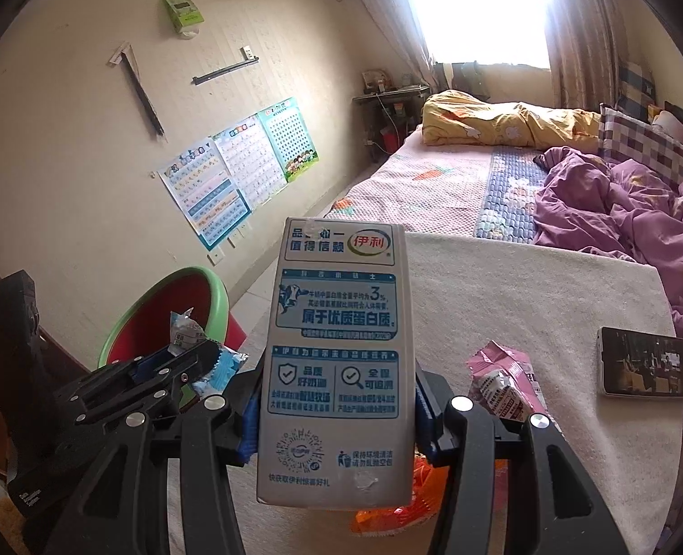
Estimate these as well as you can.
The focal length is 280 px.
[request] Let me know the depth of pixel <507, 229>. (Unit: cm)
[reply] About 78.8 centimetres.
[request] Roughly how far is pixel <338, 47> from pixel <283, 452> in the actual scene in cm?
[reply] About 281.7 centimetres.
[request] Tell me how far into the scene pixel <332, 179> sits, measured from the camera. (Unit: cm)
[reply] About 223.5 centimetres.
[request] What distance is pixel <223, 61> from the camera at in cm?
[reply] About 116.5 centimetres.
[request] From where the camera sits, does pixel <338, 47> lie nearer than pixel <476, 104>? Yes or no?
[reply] No.
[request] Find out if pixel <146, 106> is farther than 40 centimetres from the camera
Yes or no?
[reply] Yes.
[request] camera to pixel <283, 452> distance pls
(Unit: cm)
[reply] About 7.7 centimetres.
